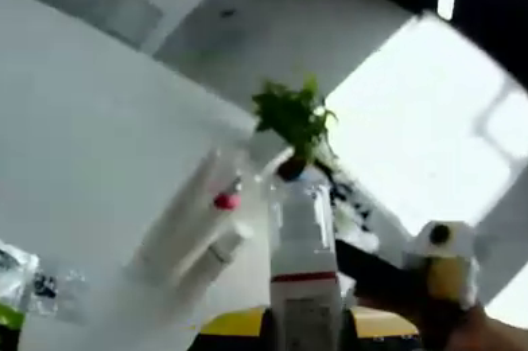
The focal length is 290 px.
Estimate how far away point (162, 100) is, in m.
0.765
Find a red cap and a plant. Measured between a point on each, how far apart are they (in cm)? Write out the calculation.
Red cap: pixel (226, 202), depth: about 31.0 cm
Plant: pixel (295, 119), depth: about 104.8 cm
Gap across the image: about 27.9 cm
Depth gap = 104.8 - 31.0 = 73.8 cm
Total distance = sqrt(gap across the image^2 + depth gap^2) = sqrt(27.9^2 + 73.8^2) = 78.9 cm
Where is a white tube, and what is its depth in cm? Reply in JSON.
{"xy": [222, 252], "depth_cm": 29.6}
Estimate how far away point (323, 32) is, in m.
2.510
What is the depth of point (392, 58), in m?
2.333
